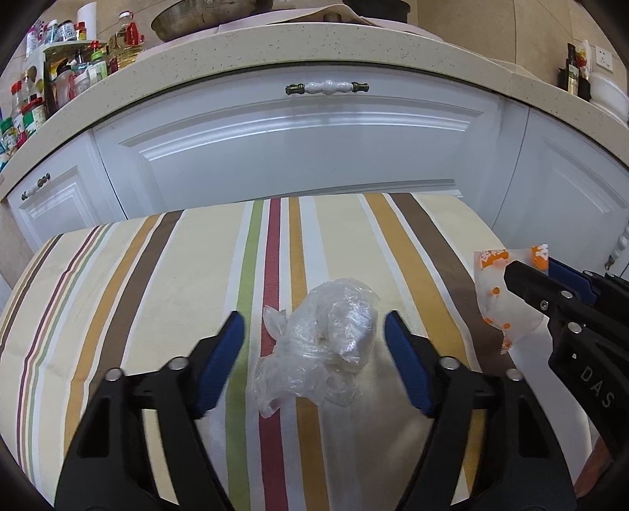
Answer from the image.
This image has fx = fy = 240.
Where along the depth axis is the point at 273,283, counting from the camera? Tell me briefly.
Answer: The camera depth at the point at 273,283 is 18.5 centimetres.
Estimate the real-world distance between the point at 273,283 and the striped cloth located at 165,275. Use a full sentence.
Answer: The Euclidean distance from the point at 273,283 to the striped cloth located at 165,275 measures 10.7 centimetres.
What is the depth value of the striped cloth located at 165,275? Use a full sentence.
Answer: The camera is separated from the striped cloth located at 165,275 by 19.4 centimetres.
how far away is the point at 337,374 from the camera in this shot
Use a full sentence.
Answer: In this image, the depth of the point at 337,374 is roughly 10.2 centimetres.
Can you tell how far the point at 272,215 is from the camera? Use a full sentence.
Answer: In this image, the depth of the point at 272,215 is roughly 25.3 centimetres.
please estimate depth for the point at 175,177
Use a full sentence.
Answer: The photo places the point at 175,177 at a depth of 33.7 centimetres.
